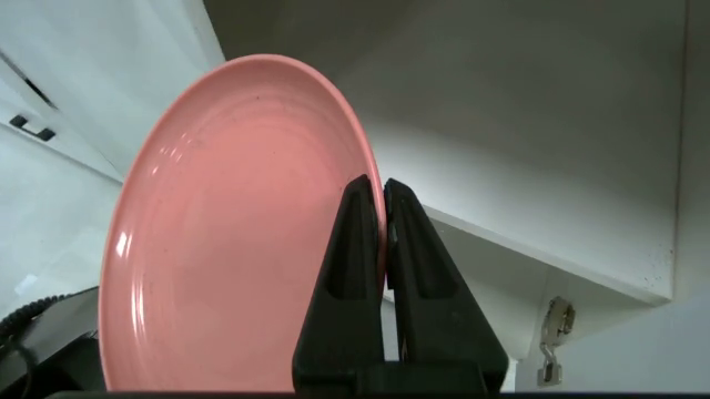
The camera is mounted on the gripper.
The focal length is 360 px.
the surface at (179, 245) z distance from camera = 0.18 m
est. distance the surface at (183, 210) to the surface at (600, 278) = 0.29 m
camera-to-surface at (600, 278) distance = 0.27 m
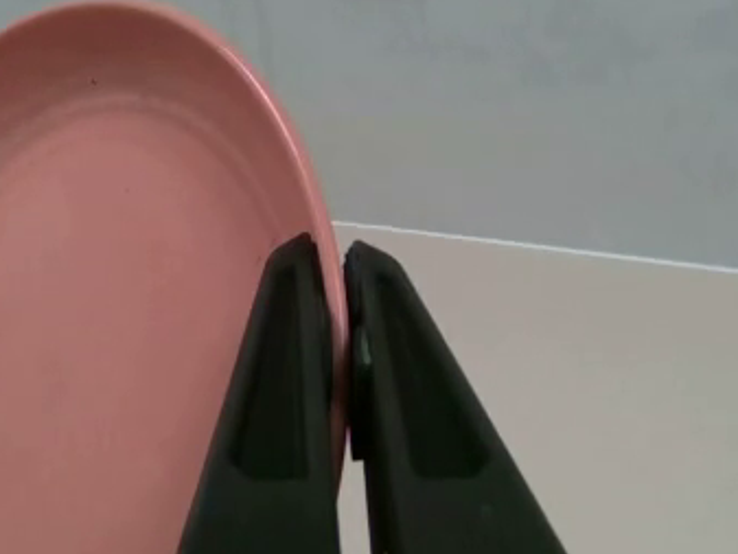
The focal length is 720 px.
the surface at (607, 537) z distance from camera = 0.46 m
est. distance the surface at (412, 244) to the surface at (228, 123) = 0.66 m
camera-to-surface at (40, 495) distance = 0.15 m
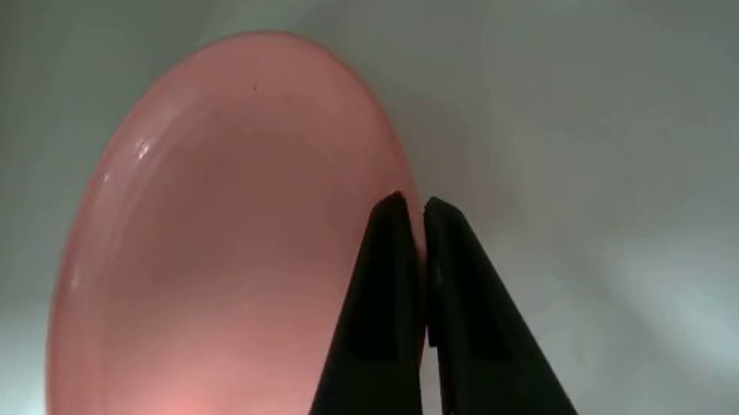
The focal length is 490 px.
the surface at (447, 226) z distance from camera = 0.11 m
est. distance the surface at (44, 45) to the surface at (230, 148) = 0.21 m
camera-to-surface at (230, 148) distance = 0.17 m
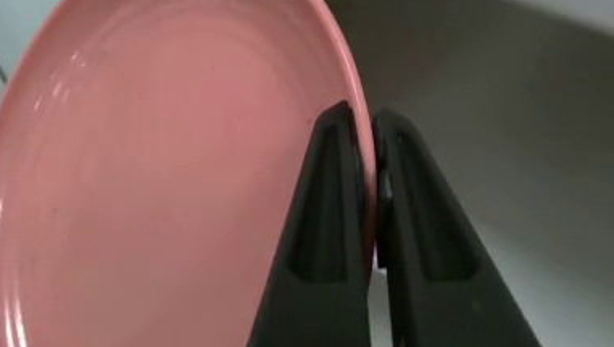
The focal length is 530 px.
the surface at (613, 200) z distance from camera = 0.48 m
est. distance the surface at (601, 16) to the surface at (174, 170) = 0.14 m
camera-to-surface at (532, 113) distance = 0.54 m
